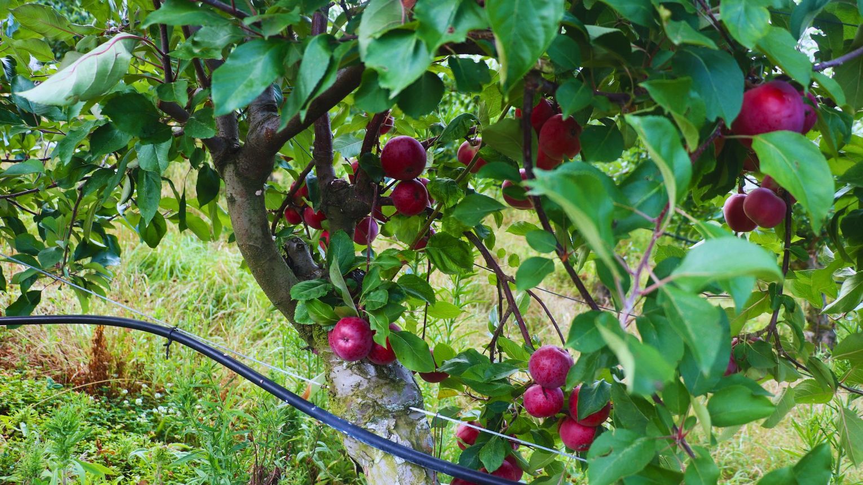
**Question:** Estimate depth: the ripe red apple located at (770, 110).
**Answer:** From where the picture was taken, the ripe red apple located at (770, 110) is about 65.2 cm away.

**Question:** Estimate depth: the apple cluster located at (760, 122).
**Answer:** From where the picture was taken, the apple cluster located at (760, 122) is about 65.5 cm away.

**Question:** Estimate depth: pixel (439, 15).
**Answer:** From where the picture was taken, pixel (439, 15) is about 56.7 cm away.

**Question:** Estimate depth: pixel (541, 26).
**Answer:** From where the picture was taken, pixel (541, 26) is about 56.2 cm away.

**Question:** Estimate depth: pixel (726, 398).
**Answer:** From where the picture was taken, pixel (726, 398) is about 68.1 cm away.

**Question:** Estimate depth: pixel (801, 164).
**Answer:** From where the picture was taken, pixel (801, 164) is about 59.3 cm away.

